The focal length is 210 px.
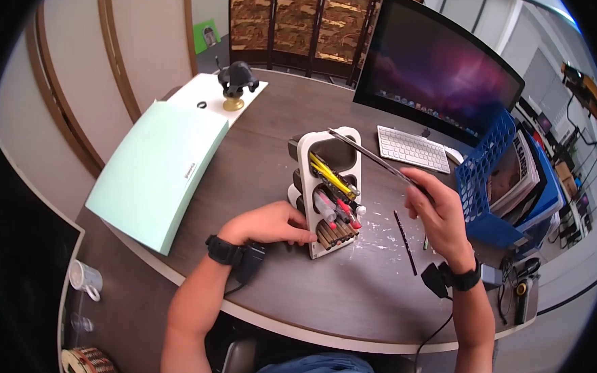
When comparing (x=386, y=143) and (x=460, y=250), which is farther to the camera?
(x=386, y=143)

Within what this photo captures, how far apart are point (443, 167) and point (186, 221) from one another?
0.74 metres

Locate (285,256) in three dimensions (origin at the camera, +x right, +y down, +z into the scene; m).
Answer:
(-0.024, 0.133, 0.382)

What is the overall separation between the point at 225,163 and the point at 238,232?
23.5 centimetres

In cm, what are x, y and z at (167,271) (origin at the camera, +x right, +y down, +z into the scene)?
(-25.6, 16.8, 32.4)

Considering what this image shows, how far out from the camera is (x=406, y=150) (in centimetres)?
56.9

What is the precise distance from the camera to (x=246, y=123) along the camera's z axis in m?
0.56

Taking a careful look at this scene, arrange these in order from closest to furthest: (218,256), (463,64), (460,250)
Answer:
(460,250), (218,256), (463,64)

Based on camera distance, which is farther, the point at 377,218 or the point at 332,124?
the point at 332,124

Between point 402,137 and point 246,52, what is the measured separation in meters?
2.03

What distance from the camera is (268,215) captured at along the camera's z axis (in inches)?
12.35

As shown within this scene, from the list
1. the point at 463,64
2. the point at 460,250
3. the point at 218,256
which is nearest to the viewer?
the point at 460,250

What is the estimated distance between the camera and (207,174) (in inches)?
17.90

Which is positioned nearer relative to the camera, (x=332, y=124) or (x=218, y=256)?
(x=218, y=256)

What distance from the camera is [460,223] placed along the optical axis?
19.9 centimetres

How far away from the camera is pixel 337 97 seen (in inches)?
27.83

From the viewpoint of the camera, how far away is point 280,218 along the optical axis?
320 millimetres

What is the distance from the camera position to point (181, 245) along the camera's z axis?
0.35 m

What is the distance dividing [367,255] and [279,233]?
8.15 inches

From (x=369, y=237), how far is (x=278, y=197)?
0.22 meters

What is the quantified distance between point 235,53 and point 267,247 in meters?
2.27

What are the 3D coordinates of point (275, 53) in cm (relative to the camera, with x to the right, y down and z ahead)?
(-26.0, -146.4, 193.9)

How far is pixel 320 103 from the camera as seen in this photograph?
667 mm
